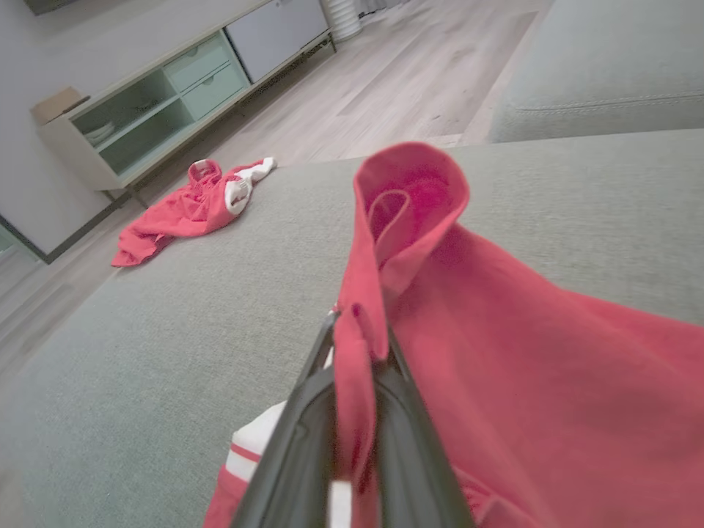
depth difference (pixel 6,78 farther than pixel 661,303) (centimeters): 146.6
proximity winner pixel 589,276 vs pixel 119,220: pixel 589,276
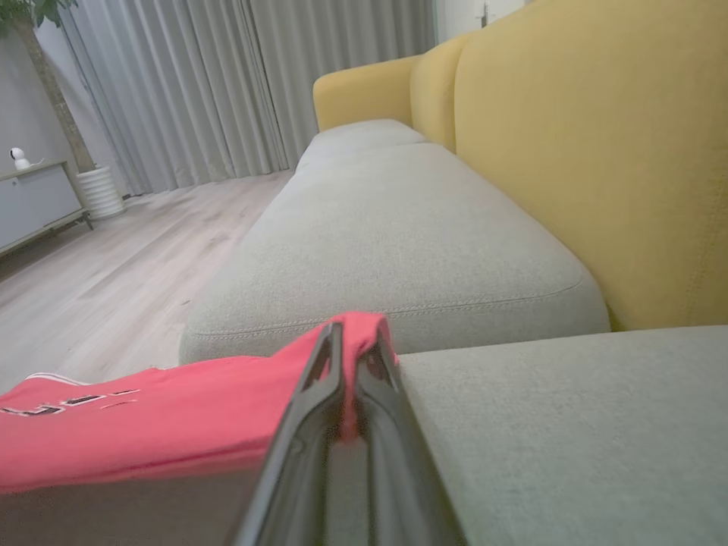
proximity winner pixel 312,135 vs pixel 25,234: pixel 25,234
